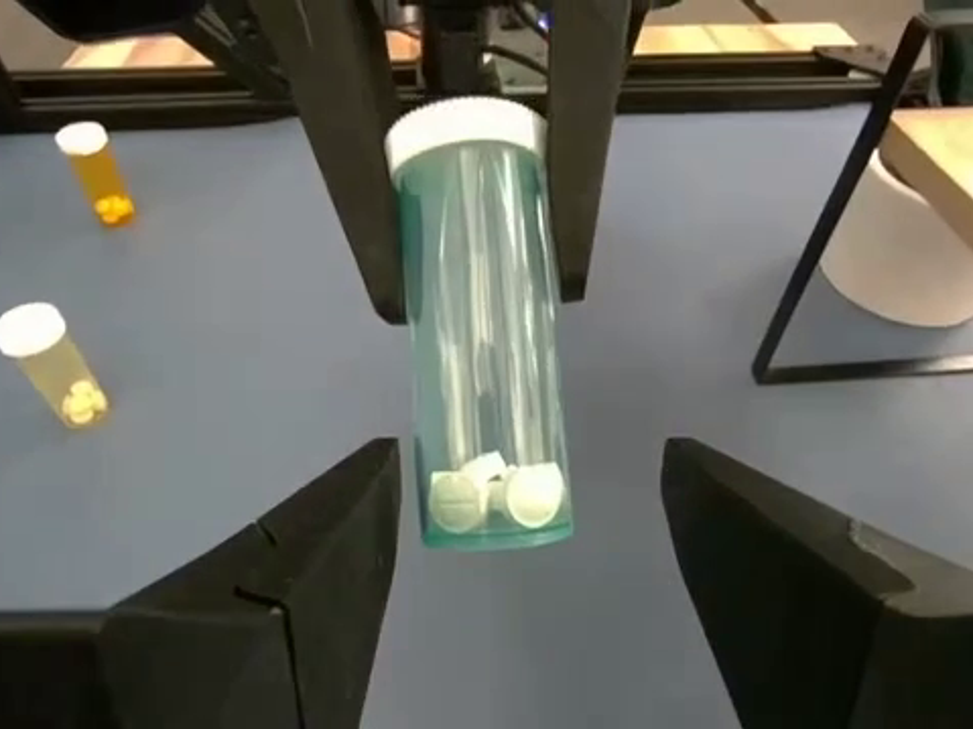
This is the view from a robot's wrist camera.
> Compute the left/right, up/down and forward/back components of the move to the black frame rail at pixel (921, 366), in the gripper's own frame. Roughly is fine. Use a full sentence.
Measured from the fingertips in the tool frame, the black frame rail at pixel (921, 366) lies 224 mm to the right, 71 mm down and 233 mm forward.
